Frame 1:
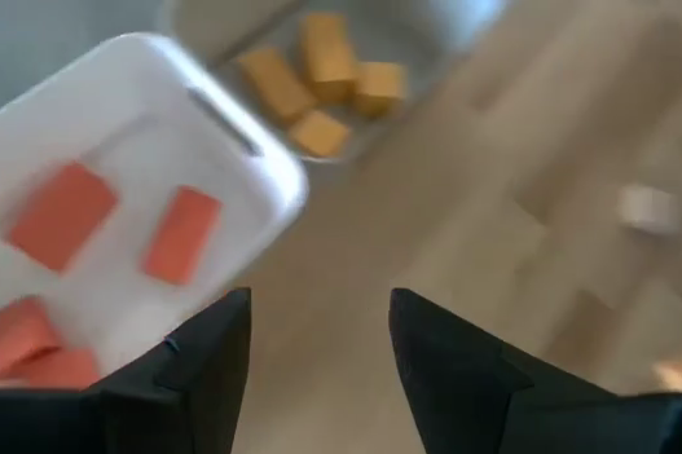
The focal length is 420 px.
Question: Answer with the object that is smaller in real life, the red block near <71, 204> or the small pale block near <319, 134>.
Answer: The small pale block

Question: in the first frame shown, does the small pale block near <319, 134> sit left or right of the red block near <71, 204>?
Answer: Right

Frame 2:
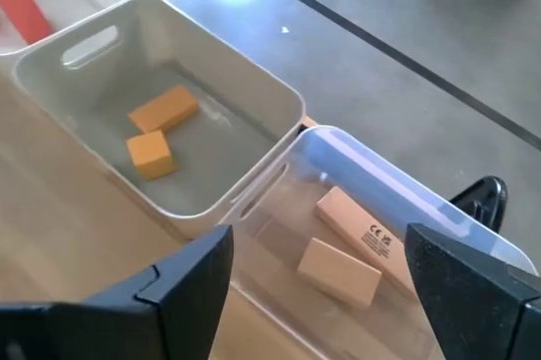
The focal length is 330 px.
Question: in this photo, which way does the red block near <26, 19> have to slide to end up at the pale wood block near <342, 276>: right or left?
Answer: Right

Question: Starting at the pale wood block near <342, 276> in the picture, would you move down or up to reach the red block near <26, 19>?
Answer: Up

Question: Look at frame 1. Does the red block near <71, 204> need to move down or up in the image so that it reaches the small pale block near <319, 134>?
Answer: Up

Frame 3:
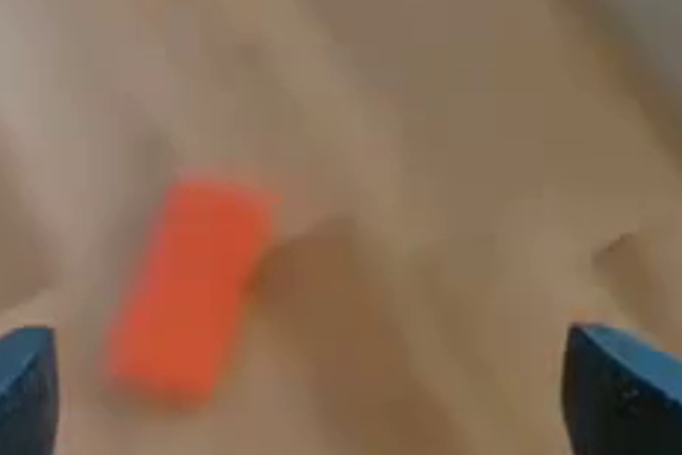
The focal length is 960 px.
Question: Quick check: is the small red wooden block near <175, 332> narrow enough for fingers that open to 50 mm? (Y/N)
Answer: Y

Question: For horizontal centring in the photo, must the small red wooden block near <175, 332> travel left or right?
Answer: Right

